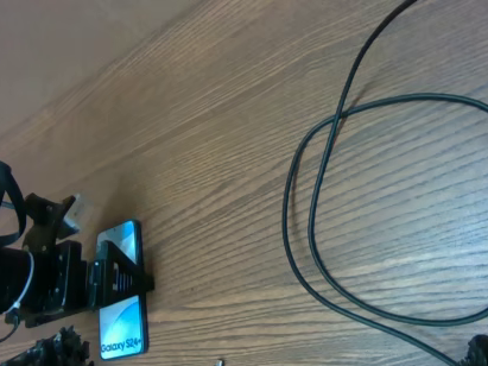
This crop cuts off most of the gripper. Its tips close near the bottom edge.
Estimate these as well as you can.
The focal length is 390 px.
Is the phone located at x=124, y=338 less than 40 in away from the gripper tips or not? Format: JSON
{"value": true}
